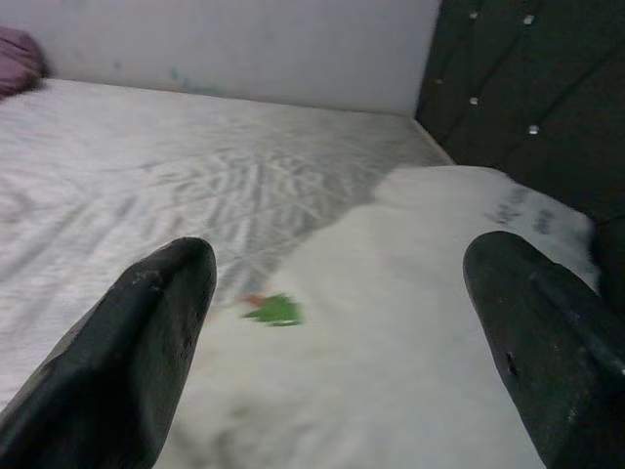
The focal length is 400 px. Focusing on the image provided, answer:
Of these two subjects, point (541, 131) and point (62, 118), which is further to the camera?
point (62, 118)

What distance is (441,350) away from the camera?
272 millimetres

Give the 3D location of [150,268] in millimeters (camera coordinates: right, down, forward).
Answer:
(-31, 6, 75)

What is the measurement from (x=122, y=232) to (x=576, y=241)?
0.615 m

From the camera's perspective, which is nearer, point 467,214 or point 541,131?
point 467,214

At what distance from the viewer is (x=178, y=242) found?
9.3 centimetres

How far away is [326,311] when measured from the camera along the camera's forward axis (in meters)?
0.304

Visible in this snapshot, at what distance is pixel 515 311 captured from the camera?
79 millimetres

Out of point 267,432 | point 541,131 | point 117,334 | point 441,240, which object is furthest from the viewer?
point 541,131

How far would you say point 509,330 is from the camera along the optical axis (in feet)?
0.269

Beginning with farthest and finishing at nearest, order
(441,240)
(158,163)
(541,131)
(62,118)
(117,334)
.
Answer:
(62,118) → (158,163) → (541,131) → (441,240) → (117,334)

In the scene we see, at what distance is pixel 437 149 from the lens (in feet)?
3.564

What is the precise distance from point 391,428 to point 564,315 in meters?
0.203

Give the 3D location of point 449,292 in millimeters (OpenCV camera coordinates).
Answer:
(105, 45, 312)

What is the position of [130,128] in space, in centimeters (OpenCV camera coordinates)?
(-45.5, -26.1, 97.5)

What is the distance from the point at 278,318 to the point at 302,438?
0.287 feet

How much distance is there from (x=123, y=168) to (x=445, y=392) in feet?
2.452

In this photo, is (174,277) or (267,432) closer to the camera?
(174,277)

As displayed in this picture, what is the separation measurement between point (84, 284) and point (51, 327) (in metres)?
0.074

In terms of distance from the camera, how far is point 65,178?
2.399 feet

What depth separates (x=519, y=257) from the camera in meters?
0.082

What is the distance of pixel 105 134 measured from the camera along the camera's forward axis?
0.921 meters

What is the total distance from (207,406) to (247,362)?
0.135ft
